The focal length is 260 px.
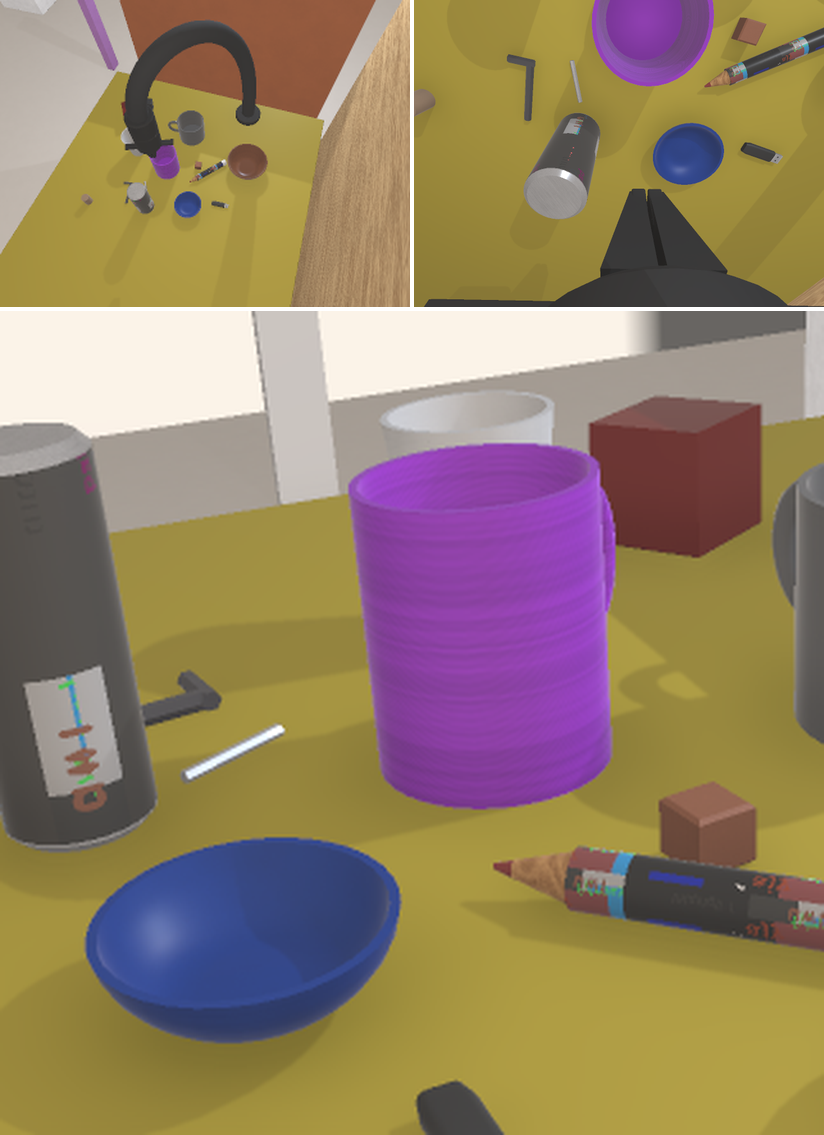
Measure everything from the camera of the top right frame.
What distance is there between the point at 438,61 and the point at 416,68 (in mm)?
29

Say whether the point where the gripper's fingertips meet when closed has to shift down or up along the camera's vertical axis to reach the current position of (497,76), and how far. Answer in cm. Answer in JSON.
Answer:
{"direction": "up", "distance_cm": 11.3}

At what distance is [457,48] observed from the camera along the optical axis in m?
0.288

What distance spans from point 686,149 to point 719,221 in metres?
0.142

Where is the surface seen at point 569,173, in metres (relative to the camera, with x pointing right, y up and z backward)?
(-0.039, -0.016, -0.207)

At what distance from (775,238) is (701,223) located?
12.4 cm

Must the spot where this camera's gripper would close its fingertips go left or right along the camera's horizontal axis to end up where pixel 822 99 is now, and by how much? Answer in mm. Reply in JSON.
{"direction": "right", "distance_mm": 225}

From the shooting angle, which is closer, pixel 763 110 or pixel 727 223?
pixel 763 110

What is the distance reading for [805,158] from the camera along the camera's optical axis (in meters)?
0.343

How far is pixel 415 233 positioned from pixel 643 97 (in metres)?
0.428

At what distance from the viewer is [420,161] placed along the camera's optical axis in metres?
0.361

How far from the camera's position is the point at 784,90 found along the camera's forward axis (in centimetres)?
30.1

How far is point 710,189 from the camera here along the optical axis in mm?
371

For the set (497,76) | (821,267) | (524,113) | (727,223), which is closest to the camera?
(497,76)

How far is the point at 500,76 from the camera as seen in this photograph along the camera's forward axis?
0.989ft

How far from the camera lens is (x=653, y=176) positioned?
0.362 meters

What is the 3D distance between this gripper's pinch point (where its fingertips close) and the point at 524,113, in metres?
0.256

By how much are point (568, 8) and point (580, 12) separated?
0.012 metres

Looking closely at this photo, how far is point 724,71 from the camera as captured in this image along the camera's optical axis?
0.929 feet

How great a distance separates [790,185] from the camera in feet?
1.196

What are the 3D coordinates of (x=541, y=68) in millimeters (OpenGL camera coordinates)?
(-88, 96, -296)

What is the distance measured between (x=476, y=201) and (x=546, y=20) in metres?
0.279

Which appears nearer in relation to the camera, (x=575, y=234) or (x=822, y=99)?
(x=822, y=99)

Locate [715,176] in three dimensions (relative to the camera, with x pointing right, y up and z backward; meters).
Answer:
(0.133, -0.031, -0.360)

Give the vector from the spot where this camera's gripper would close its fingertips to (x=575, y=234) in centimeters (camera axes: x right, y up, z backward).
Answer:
(-8.2, -10.7, -30.6)

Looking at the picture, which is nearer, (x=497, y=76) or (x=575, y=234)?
(x=497, y=76)

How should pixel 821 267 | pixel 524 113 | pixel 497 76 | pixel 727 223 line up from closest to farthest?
1. pixel 497 76
2. pixel 524 113
3. pixel 727 223
4. pixel 821 267
